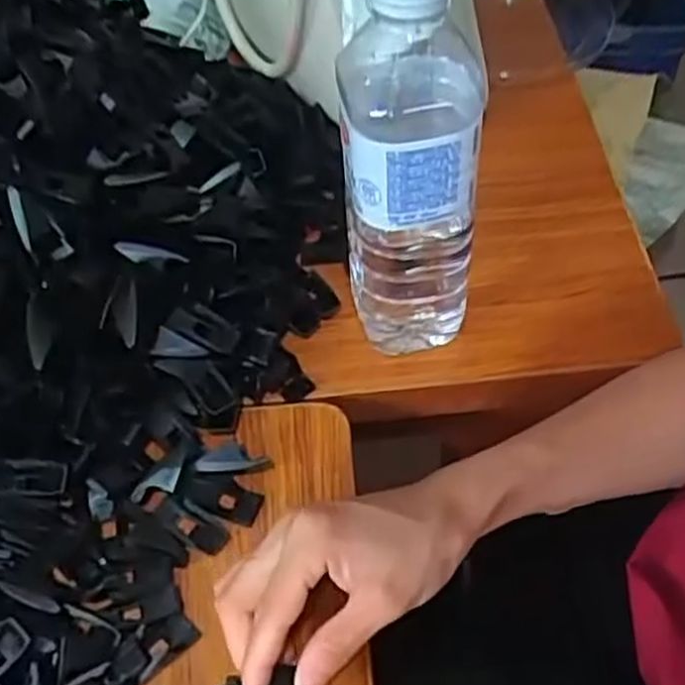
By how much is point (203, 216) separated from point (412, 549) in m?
0.238

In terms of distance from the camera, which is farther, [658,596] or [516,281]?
[516,281]

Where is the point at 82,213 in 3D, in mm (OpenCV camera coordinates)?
(-139, -68, 448)

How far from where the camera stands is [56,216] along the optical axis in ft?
1.437

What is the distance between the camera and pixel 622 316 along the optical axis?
0.470 m

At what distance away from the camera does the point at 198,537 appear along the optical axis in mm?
395

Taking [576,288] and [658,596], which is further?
[576,288]

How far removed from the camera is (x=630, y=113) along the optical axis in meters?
0.969

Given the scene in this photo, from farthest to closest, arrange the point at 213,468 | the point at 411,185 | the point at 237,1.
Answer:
the point at 237,1, the point at 213,468, the point at 411,185

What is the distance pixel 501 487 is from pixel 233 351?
163 mm

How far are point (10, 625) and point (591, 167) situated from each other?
1.479 feet

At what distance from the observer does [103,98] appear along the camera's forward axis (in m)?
0.487

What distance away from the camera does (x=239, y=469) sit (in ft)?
1.342

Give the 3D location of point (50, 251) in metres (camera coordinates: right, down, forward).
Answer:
(-0.158, -0.048, 0.450)

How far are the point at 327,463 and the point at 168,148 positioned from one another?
210 mm

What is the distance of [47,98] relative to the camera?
1.544ft

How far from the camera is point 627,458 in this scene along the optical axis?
1.254 feet

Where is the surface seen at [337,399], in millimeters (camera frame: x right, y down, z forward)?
(-2, 33, 450)

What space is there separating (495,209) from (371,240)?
173 mm

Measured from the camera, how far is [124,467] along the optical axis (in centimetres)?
41.1

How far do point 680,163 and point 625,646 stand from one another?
1.954ft

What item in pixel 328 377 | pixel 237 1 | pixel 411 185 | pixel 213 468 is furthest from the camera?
pixel 237 1
